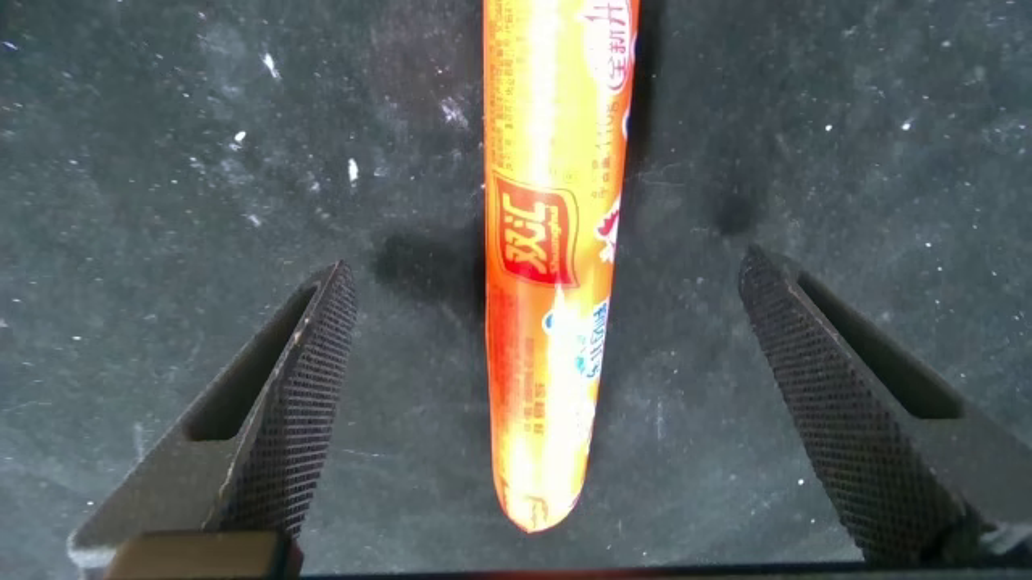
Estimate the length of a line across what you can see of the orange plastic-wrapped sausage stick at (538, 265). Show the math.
Real size ≈ 2.7 cm
Edges: (487, 265), (611, 265)
Apparent size = 611 - 487 = 124 px
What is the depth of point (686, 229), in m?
0.135
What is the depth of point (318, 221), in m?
0.132
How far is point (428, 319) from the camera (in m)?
0.147
